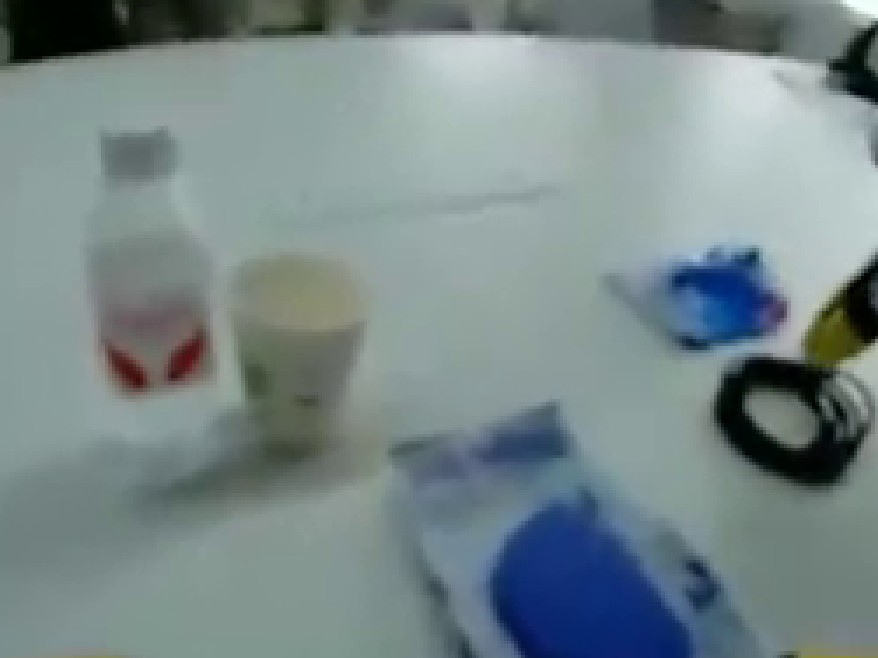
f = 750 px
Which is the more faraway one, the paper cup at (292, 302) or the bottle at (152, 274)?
the paper cup
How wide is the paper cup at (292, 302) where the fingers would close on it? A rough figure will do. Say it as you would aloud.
six centimetres
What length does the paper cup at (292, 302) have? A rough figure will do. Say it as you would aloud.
ten centimetres
